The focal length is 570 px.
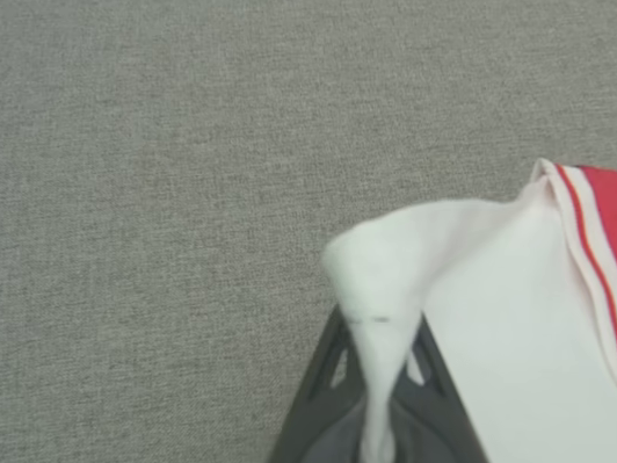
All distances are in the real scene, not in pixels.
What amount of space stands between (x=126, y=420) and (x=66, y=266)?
0.206ft

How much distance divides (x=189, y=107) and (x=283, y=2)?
7.8 cm

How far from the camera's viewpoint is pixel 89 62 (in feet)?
0.87

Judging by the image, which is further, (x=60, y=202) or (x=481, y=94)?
(x=481, y=94)

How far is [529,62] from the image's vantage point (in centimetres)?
25.9

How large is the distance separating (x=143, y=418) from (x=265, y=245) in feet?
0.24

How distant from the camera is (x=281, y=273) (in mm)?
209

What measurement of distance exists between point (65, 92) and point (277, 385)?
0.16 metres

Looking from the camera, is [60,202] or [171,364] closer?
[171,364]

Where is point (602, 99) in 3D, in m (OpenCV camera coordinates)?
(0.131, -0.059, 0.247)

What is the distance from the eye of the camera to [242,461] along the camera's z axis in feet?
0.59

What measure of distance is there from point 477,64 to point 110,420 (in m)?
0.21

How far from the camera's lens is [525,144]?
0.23 meters

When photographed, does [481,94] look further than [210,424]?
Yes

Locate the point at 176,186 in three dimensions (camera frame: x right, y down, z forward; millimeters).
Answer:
(-51, -18, 229)

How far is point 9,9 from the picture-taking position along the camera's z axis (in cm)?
28.8

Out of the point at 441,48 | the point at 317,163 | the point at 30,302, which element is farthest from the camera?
the point at 441,48

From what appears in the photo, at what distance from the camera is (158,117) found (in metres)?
0.25

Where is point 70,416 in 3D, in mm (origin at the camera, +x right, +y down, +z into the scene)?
(-79, 61, 189)

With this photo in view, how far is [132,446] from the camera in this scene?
183 mm

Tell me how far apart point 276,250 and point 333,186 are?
3.5 cm

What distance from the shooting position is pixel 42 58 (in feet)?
0.88

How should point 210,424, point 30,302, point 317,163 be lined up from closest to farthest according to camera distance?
point 210,424
point 30,302
point 317,163
